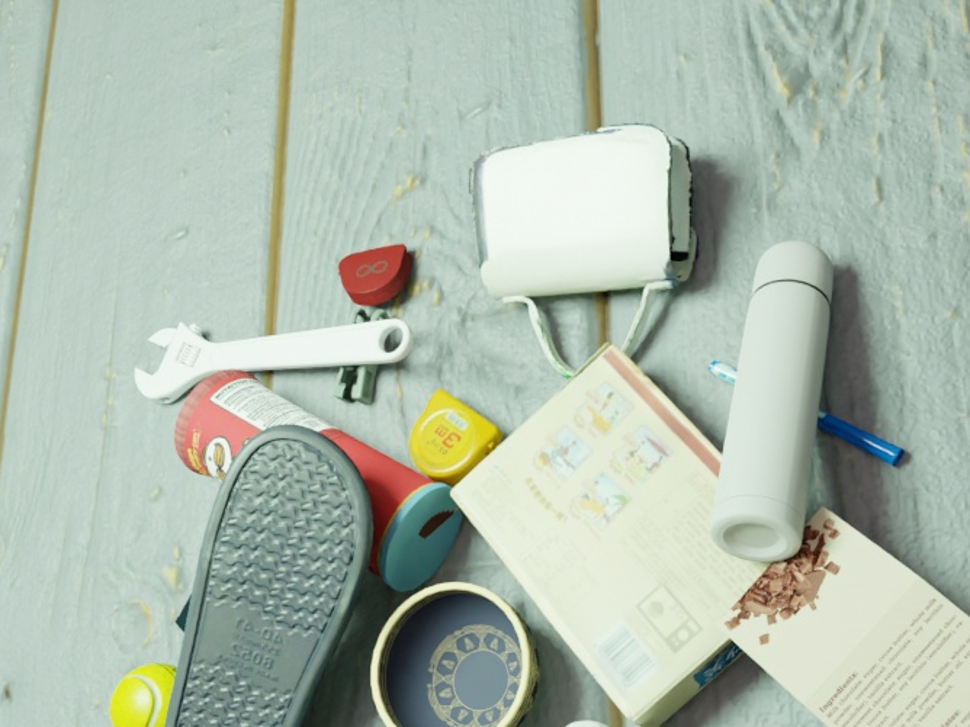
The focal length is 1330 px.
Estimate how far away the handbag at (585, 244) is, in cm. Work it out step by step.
Edges: (572, 135), (572, 376)
Physical size across the line of sight ≈ 17.2 cm
Apparent size = 376 - 135 = 241 px
Distance from the camera = focal length · physical size / apparent size = 1330 · 17.2 / 241 = 94.9 cm
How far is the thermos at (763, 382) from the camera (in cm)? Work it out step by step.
Edges: (804, 241), (751, 561)
Physical size across the line of sight ≈ 20.2 cm
Apparent size = √((804 - 751)² + (561 - 241)²) = 324 px
Distance from the camera = focal length · physical size / apparent size = 1330 · 20.2 / 324 = 82.9 cm
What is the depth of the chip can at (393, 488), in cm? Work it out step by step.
Edges: (183, 399), (448, 553)
Physical size across the line of sight ≈ 22.4 cm
Apparent size = √((448 - 183)² + (553 - 399)²) = 306 px
Distance from the camera = focal length · physical size / apparent size = 1330 · 22.4 / 306 = 97.4 cm
